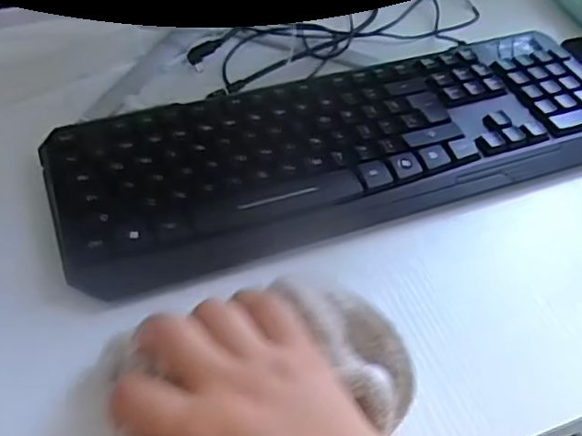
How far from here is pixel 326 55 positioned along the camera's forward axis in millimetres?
530

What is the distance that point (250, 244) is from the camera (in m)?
0.389

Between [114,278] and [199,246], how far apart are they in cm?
5.3

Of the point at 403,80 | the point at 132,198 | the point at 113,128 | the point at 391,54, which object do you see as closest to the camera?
the point at 132,198

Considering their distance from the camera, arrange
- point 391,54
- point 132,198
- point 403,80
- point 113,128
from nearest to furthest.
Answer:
point 132,198 < point 113,128 < point 403,80 < point 391,54

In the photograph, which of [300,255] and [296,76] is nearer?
[300,255]

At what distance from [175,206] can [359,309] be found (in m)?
0.142

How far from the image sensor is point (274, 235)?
394mm

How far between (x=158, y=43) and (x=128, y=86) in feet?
0.221

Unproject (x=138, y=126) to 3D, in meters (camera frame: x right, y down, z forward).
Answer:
(-0.107, -0.065, 0.431)

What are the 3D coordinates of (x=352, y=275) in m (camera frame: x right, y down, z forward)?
(0.040, 0.038, 0.395)

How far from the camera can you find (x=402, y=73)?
48.1 cm

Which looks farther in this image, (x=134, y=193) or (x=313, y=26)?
(x=313, y=26)

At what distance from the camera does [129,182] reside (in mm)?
397

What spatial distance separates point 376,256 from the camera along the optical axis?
0.400 meters

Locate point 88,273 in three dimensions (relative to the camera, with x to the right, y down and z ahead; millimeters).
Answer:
(-120, 33, 365)

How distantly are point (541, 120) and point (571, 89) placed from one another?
5.0 centimetres

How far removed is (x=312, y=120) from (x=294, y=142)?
0.086 feet

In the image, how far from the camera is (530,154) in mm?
439

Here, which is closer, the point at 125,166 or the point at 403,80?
the point at 125,166

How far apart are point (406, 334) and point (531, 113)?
0.670 ft

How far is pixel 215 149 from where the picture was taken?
0.420 metres

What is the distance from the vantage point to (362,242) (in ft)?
1.316
